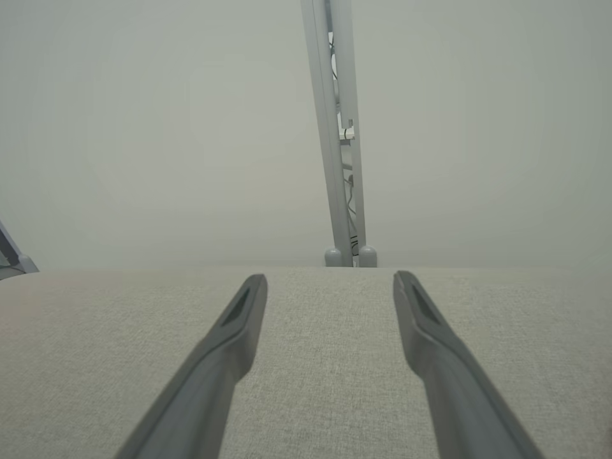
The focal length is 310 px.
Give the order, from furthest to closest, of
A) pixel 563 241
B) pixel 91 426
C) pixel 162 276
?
pixel 563 241
pixel 162 276
pixel 91 426

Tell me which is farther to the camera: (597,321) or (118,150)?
(118,150)

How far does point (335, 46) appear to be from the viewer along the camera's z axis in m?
0.507

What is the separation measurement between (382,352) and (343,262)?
443 mm

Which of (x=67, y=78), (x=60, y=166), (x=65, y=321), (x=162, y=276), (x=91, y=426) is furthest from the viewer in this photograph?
(x=60, y=166)

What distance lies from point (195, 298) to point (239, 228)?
0.357 m

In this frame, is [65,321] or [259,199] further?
[259,199]

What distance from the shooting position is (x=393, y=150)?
55.7 centimetres

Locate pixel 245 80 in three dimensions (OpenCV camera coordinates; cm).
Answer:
(-10.5, -26.3, 56.1)

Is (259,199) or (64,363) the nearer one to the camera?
(64,363)

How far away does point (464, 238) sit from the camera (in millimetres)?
593

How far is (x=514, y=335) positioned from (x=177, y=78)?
2.117ft

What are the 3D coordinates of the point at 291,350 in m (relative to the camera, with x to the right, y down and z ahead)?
(-0.012, 0.103, 0.268)

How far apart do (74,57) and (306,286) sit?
653 millimetres

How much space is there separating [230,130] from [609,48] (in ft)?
2.005

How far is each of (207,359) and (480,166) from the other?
572 mm

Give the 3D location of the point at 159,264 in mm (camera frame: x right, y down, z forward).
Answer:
(-378, 90, 840)

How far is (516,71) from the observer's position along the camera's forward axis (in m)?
0.446

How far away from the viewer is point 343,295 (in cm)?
33.4

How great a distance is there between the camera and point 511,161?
50.4 cm

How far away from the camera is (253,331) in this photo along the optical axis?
0.086 meters

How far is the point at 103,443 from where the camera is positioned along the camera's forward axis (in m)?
0.219

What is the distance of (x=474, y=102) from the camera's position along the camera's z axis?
0.482 meters
